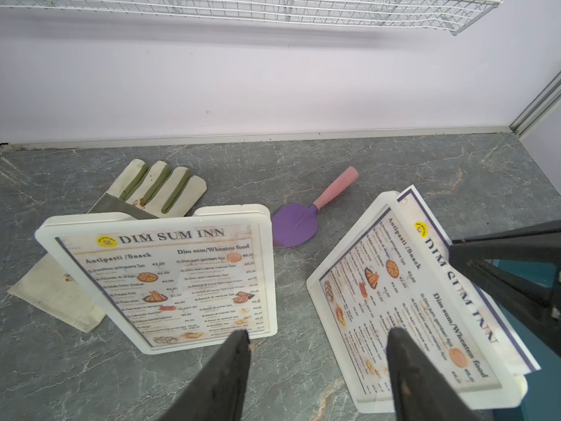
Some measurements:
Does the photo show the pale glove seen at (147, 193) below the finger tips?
No.
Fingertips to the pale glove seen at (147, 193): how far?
445 mm.
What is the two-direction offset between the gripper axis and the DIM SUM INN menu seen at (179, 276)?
125 mm to the left, 73 mm down.
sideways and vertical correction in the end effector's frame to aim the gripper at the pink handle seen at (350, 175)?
72 mm to the right, 81 mm down.
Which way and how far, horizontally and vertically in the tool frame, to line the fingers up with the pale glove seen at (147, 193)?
287 mm to the left, 91 mm down.
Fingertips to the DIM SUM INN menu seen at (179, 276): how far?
185 mm.
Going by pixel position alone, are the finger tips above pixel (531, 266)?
No.
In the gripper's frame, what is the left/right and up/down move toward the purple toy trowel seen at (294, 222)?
33 mm to the left, 138 mm down.
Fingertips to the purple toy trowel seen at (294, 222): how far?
345 mm.
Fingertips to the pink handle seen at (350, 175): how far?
398 mm.
